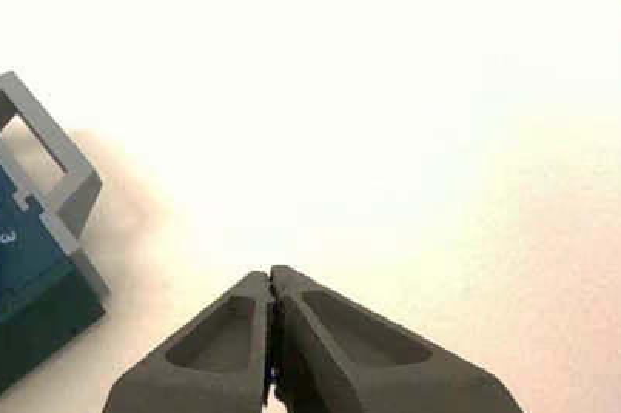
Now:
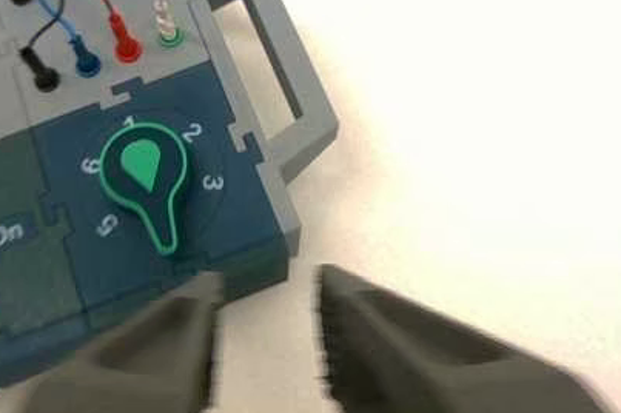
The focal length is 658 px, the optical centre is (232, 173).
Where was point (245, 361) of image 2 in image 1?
[88, 391]
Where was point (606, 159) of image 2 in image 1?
[329, 152]
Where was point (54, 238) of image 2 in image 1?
out of view
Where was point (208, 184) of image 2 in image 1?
[4, 239]
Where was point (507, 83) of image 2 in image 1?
[245, 123]
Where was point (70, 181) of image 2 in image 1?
out of view
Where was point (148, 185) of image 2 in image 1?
out of view
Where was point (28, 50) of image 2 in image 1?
out of view
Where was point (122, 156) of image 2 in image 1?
out of view
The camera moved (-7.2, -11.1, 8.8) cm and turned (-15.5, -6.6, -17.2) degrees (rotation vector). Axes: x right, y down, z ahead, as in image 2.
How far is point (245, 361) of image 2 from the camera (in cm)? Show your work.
Same point in image 1: (88, 391)
Lens distortion: small
Corrected for the turn = (88, 391) rotated by (15.5, 6.6, 17.2) degrees = (141, 168)
Shift in y = 168 - 361 = -193 px
Pixels from centre = 168 - 173 = -5 px
Depth = (focal length * move down - pixels from centre * move ahead) / shift = (658 * (-11.1) - (-5) * 8.8) / (-193) = (-7303.8 - (-44)) / (-193) = -7259.8 / (-193) = 37.6 cm
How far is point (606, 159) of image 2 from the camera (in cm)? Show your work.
Same point in image 1: (329, 152)
Lens distortion: small
Corrected for the turn = (329, 152) rotated by (15.5, 6.6, 17.2) degrees = (443, 12)
Shift in x = 443 - 606 = -163 px
Pixels from centre = 443 - 232 = 211 px
Depth = (focal length * move right - pixels from centre * move ahead) / shift = (658 * (-7.2) - 211 * 8.8) / (-163) = (-4737.6 - 1856.8) / (-163) = -6594.4 / (-163) = 40.5 cm
